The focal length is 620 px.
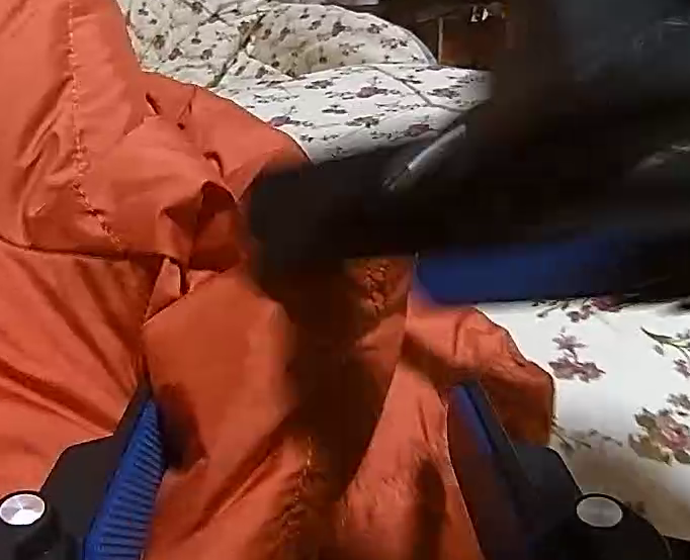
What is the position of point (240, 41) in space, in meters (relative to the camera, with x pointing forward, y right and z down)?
(1.073, -0.190, -0.435)

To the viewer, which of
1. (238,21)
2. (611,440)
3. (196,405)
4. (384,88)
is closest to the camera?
(196,405)

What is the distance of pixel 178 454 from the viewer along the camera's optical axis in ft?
0.372

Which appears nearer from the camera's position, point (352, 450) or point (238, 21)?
point (352, 450)

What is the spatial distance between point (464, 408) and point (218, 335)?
0.158ft

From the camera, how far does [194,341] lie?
0.378 ft

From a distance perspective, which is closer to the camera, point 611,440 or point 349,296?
point 349,296

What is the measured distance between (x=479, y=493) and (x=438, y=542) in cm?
4.5

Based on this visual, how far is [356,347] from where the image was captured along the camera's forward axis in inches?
4.78

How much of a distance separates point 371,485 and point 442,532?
0.022m

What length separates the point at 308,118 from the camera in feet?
1.647

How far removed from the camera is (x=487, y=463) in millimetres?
98

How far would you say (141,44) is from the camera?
104.0 centimetres

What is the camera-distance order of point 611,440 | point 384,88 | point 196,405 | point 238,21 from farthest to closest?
1. point 238,21
2. point 384,88
3. point 611,440
4. point 196,405

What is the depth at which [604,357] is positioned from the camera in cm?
22.1

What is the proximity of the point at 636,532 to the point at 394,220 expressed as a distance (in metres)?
0.056

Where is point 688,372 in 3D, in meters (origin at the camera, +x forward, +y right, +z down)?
(0.207, 0.128, 0.036)

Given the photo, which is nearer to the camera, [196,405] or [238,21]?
[196,405]

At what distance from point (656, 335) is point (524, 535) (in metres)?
0.179

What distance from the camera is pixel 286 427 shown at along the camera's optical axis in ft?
0.379

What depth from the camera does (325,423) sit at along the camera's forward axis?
11.9 cm

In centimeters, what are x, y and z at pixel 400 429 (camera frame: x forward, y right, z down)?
(14.6, 1.3, 3.6)
